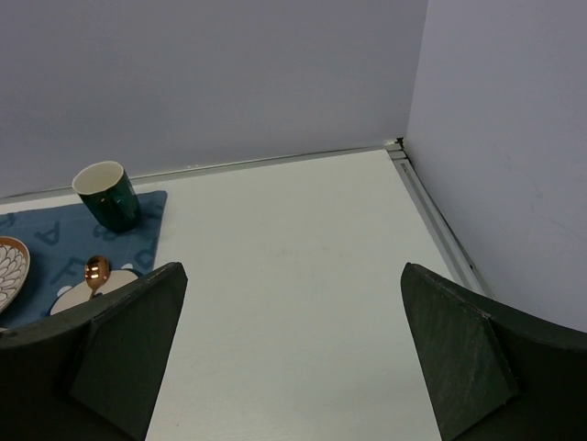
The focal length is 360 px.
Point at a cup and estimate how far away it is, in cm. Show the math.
Pixel: (108, 195)
Opposite edges: (91, 164), (126, 231)
Size in the image = √((126 − 91)² + (231 − 164)²) = 76 px
True size ≈ 12.7 cm
Depth = focal length × true size ÷ size in the image = 360 × 12.7 ÷ 76 = 60.2 cm
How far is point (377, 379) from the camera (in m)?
0.44
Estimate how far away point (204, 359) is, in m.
0.48
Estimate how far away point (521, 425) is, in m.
0.07
